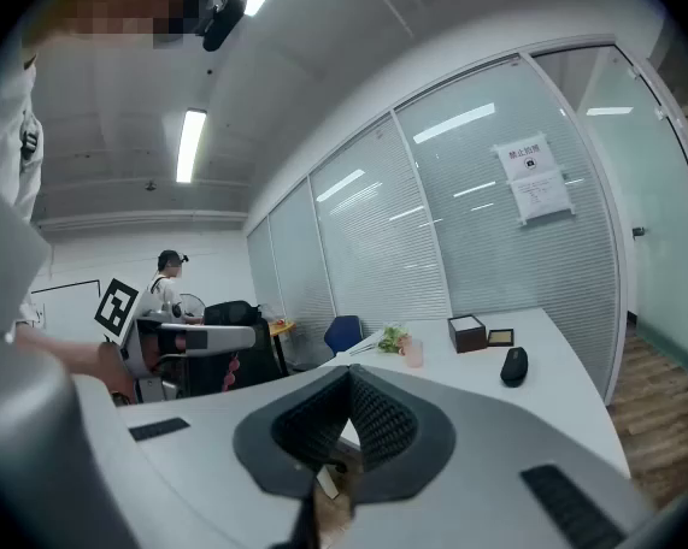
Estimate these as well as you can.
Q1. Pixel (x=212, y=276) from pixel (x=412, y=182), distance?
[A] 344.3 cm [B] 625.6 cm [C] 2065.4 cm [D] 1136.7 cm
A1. A

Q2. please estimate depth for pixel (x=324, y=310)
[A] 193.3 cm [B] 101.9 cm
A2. A

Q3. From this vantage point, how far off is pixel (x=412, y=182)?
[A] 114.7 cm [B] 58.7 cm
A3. A

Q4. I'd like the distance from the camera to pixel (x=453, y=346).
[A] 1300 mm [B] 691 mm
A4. B

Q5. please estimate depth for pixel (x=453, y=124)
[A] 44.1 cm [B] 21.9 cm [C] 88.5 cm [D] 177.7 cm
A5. C

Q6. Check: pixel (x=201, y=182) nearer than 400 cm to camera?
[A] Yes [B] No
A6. A

